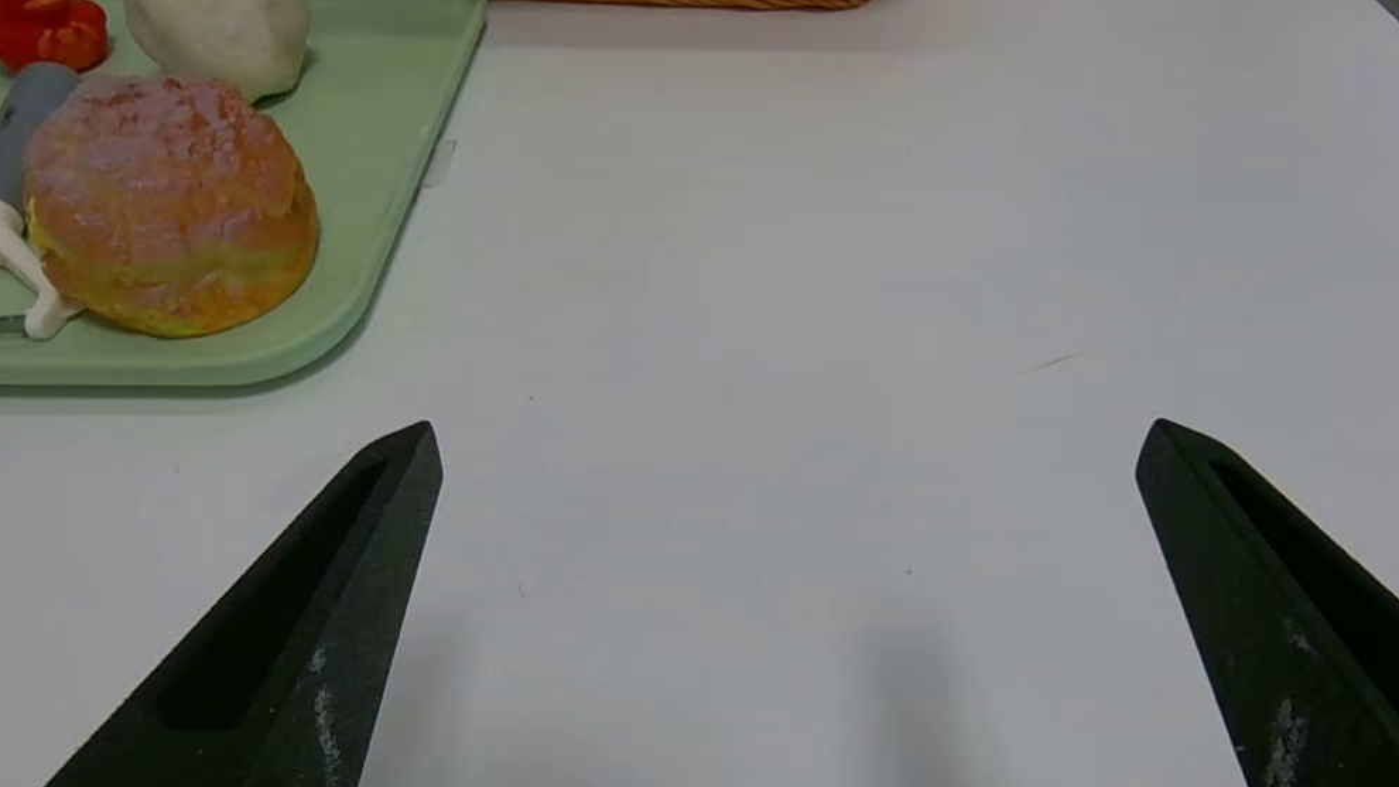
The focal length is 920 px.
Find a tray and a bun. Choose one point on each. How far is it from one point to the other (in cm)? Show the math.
Tray: at (394, 27), depth ≈ 39.7 cm
Bun: at (168, 190), depth ≈ 23.8 cm
Offset in the image plane ≈ 12.4 cm
Depth offset = 39.7 - 23.8 = 15.9 cm
Straight-line distance = sqrt(offset in the image plane^2 + depth offset^2) = sqrt(12.4^2 + 15.9^2) = 20.2 cm
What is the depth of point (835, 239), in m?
0.294
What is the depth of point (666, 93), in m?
0.360
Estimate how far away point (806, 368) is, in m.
0.252
